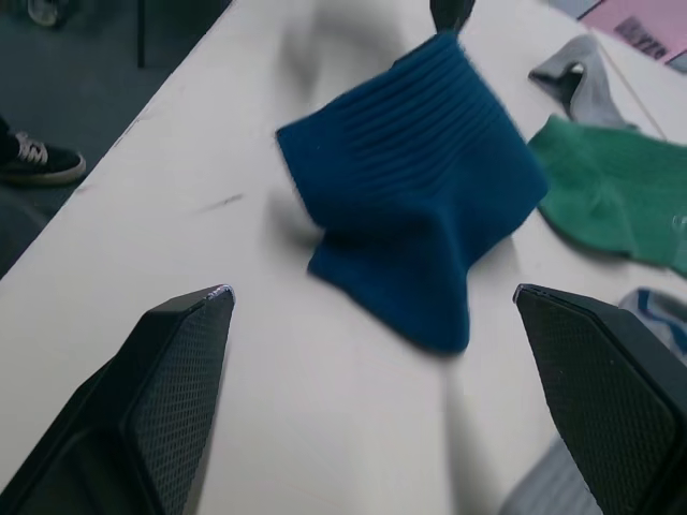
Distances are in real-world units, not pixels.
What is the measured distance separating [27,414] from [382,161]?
113 millimetres

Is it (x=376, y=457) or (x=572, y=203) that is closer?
(x=376, y=457)

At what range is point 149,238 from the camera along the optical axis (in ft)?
0.424

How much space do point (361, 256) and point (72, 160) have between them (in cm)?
118.7

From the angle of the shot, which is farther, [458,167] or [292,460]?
[458,167]

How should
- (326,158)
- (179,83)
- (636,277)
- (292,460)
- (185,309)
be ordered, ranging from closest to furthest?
1. (185,309)
2. (292,460)
3. (326,158)
4. (179,83)
5. (636,277)

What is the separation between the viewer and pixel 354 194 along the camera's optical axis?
134mm

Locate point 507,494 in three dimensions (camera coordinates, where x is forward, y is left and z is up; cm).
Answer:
(12.1, -4.8, -6.9)

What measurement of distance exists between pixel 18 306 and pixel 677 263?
0.315m

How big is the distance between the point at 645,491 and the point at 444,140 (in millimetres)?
110

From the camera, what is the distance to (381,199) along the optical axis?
0.135m

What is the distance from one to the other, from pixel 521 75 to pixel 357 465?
13.88 inches

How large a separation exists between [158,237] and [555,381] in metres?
0.115

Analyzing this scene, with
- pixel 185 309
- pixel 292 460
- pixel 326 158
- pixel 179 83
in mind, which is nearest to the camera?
pixel 185 309

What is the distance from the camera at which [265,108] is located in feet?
0.628

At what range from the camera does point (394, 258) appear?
14.6 cm

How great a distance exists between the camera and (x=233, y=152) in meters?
0.166

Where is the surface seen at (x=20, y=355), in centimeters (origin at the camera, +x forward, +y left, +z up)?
(9.8, 7.6, -2.3)

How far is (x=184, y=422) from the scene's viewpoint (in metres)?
0.072

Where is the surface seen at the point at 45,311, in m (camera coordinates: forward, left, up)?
(0.106, 0.076, -0.014)

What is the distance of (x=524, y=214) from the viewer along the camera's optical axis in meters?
0.167

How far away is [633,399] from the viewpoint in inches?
2.49

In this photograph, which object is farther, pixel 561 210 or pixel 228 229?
pixel 561 210
